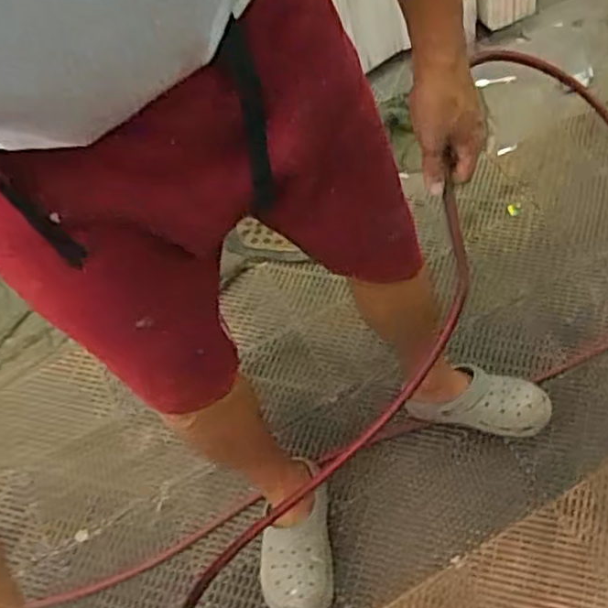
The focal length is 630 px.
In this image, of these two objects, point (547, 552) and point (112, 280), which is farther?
point (547, 552)

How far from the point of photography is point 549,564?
96.4 cm

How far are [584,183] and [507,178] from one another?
7.27 inches

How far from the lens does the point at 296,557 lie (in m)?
1.038

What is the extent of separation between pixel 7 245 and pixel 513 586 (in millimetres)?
855

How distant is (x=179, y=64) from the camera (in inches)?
16.55

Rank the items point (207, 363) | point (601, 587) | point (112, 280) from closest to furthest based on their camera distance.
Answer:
point (112, 280), point (207, 363), point (601, 587)

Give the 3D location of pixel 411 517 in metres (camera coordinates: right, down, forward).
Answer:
(0.196, 0.390, 1.085)

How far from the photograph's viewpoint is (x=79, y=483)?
131.1 centimetres

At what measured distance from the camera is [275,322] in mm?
1423

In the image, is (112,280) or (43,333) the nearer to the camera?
(112,280)

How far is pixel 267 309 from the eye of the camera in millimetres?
1446

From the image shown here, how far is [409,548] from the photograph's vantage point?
3.461ft

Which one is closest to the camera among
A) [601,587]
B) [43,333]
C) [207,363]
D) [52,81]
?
[52,81]

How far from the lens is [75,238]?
619 mm

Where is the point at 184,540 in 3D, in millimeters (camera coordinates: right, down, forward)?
(-210, 444, 1192)

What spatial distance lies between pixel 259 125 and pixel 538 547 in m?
0.806

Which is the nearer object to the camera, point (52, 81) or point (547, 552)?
point (52, 81)

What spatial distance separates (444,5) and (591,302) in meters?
0.853

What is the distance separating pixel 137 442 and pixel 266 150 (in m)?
0.845

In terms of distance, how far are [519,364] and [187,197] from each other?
0.787m

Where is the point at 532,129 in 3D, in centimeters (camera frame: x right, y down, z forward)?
(56.5, -42.0, 152.4)

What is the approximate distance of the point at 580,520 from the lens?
0.993 meters
